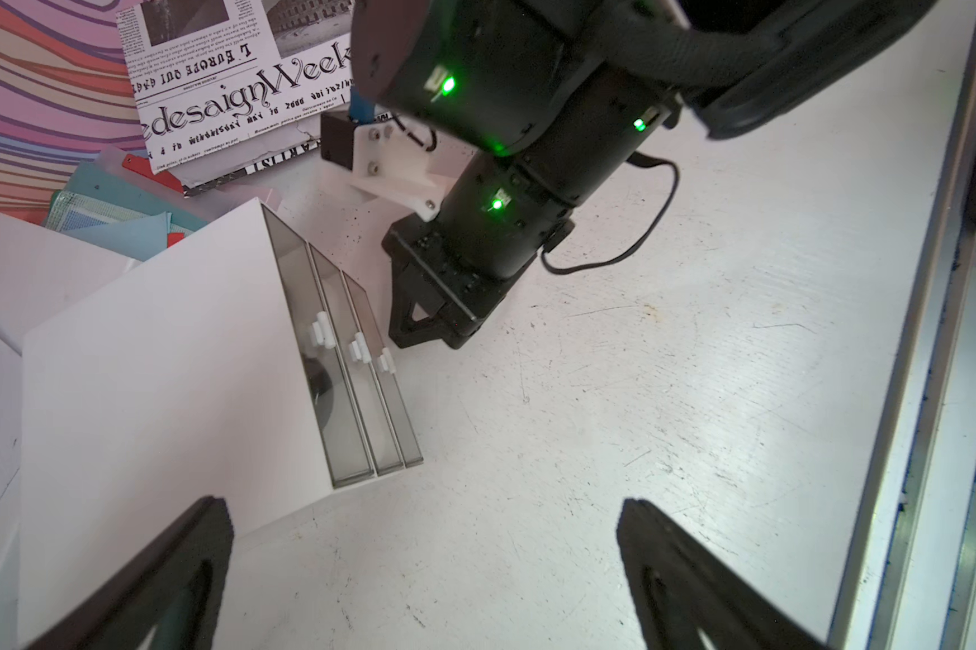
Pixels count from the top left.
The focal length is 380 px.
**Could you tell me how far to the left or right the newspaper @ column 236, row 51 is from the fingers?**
19.7 cm to the left

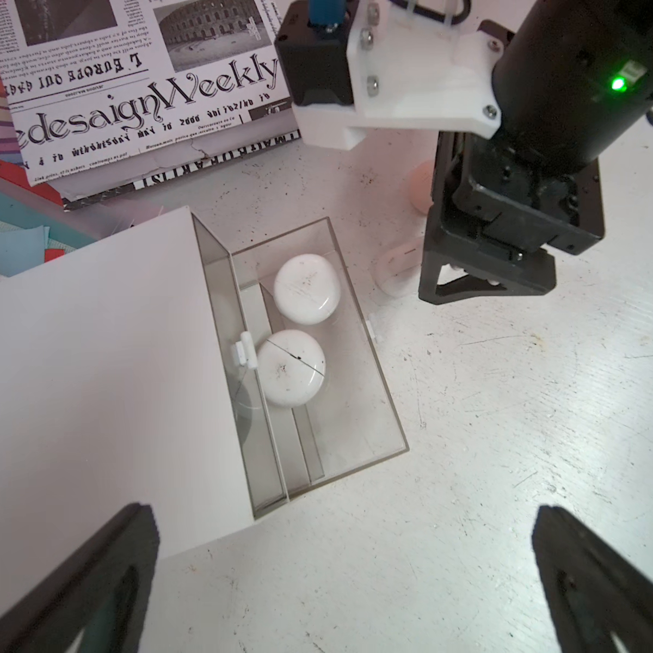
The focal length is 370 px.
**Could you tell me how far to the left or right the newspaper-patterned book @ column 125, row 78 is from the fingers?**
21.2 cm to the left

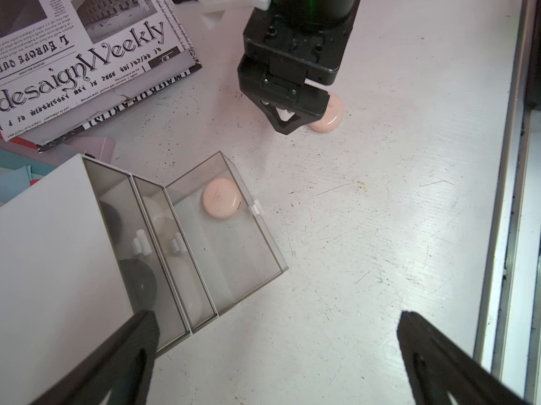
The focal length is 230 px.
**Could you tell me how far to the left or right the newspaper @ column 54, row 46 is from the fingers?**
30.5 cm to the left

